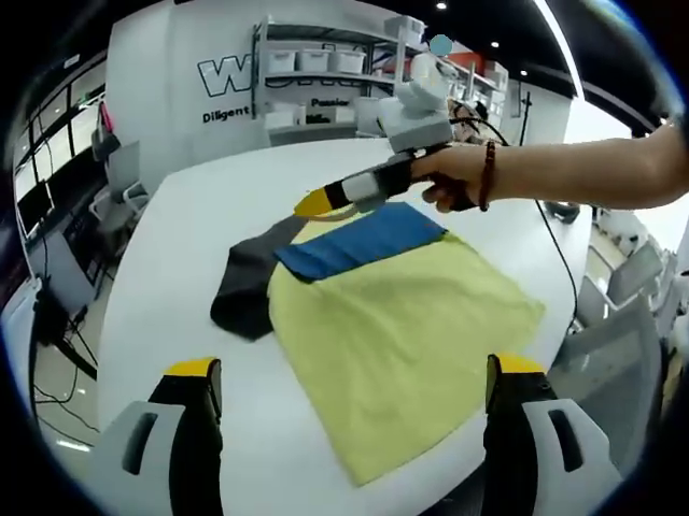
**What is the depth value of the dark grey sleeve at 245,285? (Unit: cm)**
Roughly 27.2 cm.

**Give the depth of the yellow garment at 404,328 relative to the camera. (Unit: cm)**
Roughly 25.2 cm.

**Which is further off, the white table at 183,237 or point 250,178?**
Point 250,178.

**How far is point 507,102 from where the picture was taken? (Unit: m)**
Roughly 3.026 m.

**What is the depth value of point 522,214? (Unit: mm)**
Roughly 555 mm.

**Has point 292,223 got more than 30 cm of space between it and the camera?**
Yes.

